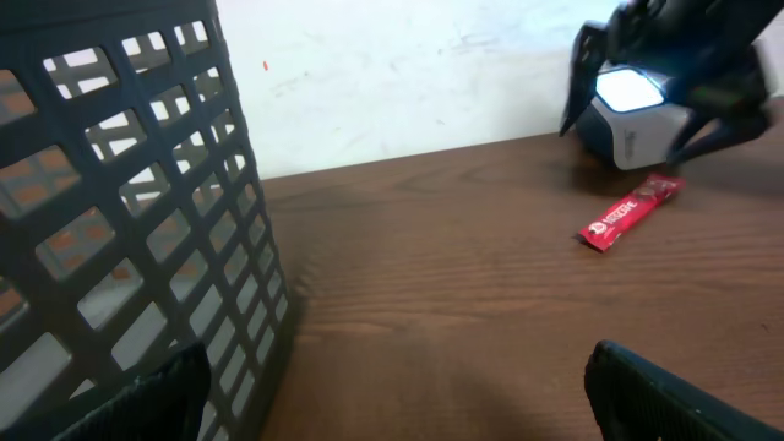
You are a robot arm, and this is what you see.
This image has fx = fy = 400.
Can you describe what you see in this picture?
A dark plastic lattice-sided basket stands on the left of a brown wood-grain tabletop, with a red packet with white lettering on the right near a pale object and a blurry dark shape, and a white wall behind.
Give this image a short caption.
Red packet on a wooden table
Euclidean distance, fingertips → the sachet at (631, 211)? [metres] Return JSON.
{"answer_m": 0.365}
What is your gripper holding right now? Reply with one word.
Nothing
